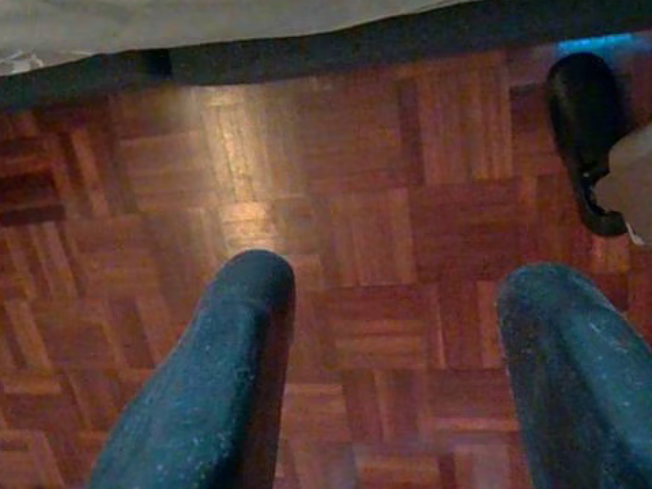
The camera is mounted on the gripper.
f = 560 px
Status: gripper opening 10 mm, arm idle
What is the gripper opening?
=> The gripper opening is 10 mm.
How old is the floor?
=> Can't tell from the photo.
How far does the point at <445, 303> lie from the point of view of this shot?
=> around 71.8 centimeters
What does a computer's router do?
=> Directs data between networks.
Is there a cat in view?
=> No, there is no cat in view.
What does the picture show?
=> Two dark bluish finger-like shapes reach over a reddish-brown wooden parquet floor, with pale fabric above a dark edge at the top and a black object at the right.
